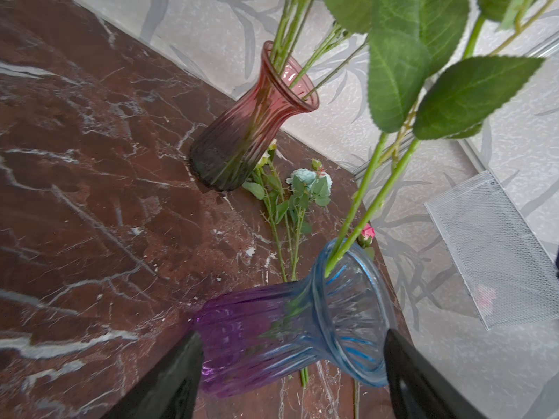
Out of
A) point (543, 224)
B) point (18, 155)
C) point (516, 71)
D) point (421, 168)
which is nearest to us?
point (516, 71)

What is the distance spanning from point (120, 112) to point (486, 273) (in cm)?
90.4

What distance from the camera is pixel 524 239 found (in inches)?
22.65

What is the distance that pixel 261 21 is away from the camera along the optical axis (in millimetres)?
497

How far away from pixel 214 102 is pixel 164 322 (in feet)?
1.40

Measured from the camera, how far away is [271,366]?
213 millimetres

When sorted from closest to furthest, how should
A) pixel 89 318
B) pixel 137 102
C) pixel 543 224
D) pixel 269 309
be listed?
pixel 269 309 → pixel 89 318 → pixel 137 102 → pixel 543 224

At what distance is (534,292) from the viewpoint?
542 mm

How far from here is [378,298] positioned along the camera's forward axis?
207 mm

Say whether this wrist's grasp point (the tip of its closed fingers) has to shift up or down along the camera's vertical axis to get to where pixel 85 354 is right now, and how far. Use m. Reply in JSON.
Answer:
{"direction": "down", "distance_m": 0.077}

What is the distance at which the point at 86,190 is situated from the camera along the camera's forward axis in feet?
0.96

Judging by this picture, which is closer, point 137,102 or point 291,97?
point 291,97

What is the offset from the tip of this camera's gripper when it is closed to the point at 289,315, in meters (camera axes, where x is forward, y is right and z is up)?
(0.100, 0.004, -0.031)

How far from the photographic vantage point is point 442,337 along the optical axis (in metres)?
0.69

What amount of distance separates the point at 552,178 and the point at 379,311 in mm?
755

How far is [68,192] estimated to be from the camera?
0.28m

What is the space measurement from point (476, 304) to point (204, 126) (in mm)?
751

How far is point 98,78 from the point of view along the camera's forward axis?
0.37 metres

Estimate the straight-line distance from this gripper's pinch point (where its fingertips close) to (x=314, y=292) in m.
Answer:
0.06

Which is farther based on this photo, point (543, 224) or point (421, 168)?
point (421, 168)

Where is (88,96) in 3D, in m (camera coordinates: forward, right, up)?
(0.346, -0.267, 0.149)

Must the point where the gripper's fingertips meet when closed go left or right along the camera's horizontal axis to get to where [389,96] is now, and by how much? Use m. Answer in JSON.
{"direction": "right", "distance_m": 0.046}

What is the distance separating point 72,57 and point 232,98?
0.30m

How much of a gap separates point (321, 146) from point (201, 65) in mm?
450

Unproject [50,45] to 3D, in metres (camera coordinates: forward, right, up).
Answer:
(0.341, -0.314, 0.211)

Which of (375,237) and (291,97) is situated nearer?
(291,97)

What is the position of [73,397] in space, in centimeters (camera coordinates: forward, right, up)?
(21.7, -17.9, -15.4)
